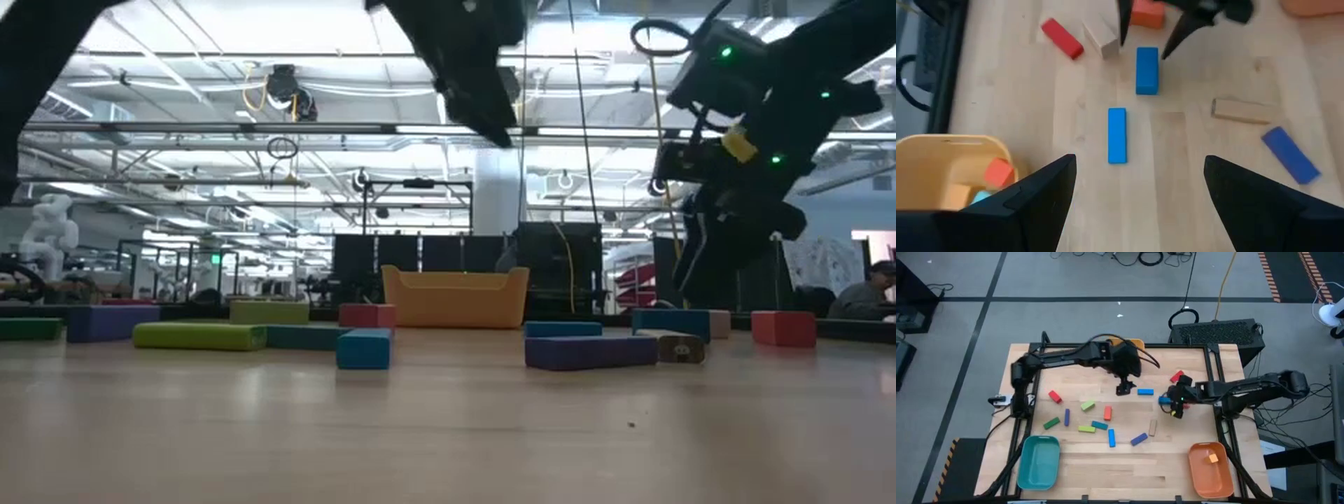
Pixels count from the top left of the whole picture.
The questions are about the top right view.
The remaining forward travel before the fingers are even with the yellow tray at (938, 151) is 15.7 cm.
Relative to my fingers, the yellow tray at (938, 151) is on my left.
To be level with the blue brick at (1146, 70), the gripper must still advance 21.5 cm.
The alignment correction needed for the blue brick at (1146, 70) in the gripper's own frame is 2.1 cm right and 2.5 cm up.
